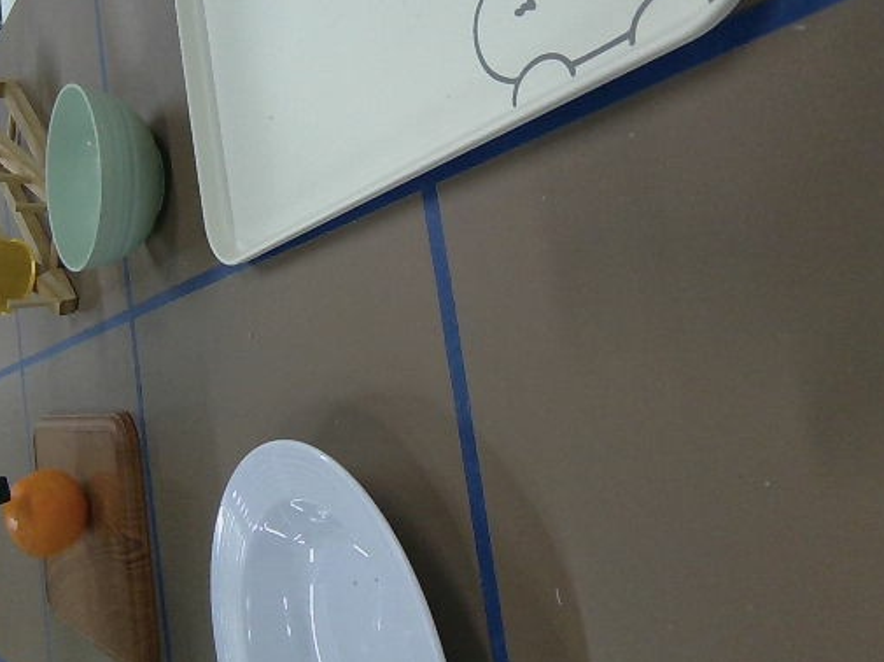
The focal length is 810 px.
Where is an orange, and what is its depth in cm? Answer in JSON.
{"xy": [48, 508], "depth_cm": 71.7}
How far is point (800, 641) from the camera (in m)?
0.23
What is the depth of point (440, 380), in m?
0.36
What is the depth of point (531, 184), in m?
0.31
